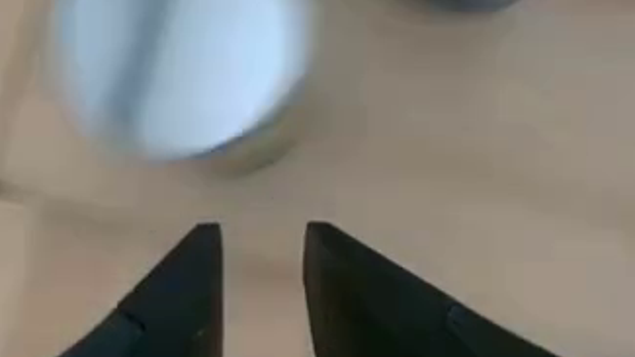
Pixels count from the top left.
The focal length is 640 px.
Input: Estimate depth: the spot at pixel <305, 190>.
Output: Close to 25.6 cm.
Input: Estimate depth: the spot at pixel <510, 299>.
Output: Close to 25.5 cm.
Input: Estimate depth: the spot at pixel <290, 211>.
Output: Close to 25.6 cm.
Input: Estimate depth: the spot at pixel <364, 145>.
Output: Close to 25.7 cm.
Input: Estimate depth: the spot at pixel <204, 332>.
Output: Close to 7.0 cm.
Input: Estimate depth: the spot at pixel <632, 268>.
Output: Close to 25.5 cm.
